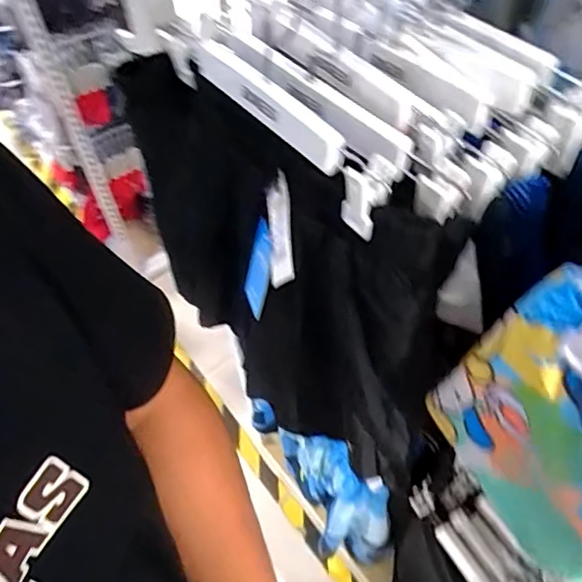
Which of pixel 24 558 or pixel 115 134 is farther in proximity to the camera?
pixel 115 134

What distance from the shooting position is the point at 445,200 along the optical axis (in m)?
0.37

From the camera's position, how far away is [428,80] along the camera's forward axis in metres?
0.43

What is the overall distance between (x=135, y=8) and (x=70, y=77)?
0.896 feet

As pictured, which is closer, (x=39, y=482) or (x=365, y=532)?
(x=39, y=482)

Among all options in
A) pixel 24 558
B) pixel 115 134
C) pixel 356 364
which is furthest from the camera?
pixel 115 134

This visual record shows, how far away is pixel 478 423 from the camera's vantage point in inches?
15.86

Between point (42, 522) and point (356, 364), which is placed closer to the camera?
point (42, 522)

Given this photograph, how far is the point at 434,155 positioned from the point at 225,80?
0.567 ft

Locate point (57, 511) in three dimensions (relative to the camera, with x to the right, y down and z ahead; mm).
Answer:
(-103, 98, 236)

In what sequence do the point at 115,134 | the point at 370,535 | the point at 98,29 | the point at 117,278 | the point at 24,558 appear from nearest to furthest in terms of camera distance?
1. the point at 24,558
2. the point at 117,278
3. the point at 370,535
4. the point at 98,29
5. the point at 115,134

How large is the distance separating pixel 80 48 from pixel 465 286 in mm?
1445

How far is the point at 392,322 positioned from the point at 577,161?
18.4 centimetres

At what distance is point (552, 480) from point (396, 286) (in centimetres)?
16.1

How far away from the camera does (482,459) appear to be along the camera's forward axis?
417mm

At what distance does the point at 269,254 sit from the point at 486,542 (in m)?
0.56

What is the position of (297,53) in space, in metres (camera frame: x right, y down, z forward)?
(0.005, -0.200, 0.449)

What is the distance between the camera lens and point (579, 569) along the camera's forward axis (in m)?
0.36

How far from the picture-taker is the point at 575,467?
323 mm

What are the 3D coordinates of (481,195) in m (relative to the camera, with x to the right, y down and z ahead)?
(0.138, -0.069, 0.387)

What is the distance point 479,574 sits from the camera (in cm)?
73.6

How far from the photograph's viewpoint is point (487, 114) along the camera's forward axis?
1.346 ft

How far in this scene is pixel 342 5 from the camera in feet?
1.70
